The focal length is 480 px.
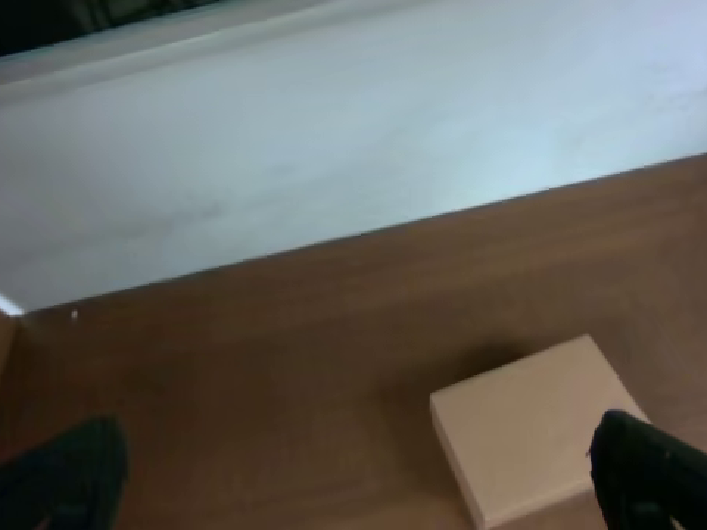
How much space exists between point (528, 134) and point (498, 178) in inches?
3.43

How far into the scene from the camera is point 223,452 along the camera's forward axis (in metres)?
0.64

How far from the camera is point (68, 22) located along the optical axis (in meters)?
0.52

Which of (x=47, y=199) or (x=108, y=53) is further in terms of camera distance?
(x=47, y=199)

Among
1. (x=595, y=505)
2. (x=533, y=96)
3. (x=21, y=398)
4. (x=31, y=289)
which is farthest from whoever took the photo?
(x=31, y=289)

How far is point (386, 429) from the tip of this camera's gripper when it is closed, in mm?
554

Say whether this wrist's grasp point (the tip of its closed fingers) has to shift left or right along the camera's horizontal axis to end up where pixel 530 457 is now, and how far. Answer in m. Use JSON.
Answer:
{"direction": "right", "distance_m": 0.177}

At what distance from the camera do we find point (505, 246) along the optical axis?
2.477 ft

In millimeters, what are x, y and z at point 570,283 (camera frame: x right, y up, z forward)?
(322, -27, 699)

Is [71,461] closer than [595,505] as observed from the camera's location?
Yes

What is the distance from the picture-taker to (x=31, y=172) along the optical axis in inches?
24.62

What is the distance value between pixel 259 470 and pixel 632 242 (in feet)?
2.08

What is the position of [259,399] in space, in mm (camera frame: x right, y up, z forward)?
(-130, -188, 670)

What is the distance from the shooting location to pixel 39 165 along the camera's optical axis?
619mm

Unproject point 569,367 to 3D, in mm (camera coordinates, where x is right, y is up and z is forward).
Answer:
(238, -113, 519)

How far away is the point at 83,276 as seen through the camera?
0.79m

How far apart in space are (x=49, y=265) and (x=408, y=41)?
2.100ft

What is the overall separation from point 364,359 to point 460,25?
450 millimetres

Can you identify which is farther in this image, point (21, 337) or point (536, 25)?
point (21, 337)

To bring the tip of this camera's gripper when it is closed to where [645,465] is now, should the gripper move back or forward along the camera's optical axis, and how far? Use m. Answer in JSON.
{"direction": "back", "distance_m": 0.019}

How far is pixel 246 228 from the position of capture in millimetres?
771

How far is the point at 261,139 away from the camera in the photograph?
2.112 ft

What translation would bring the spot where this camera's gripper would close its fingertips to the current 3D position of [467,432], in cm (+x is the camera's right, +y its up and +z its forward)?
(11.9, -14.1, 40.2)

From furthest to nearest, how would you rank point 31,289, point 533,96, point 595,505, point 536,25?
point 31,289, point 533,96, point 536,25, point 595,505

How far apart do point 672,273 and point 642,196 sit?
0.502ft

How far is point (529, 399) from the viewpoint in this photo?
1.659ft

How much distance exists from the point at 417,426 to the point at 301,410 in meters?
0.16
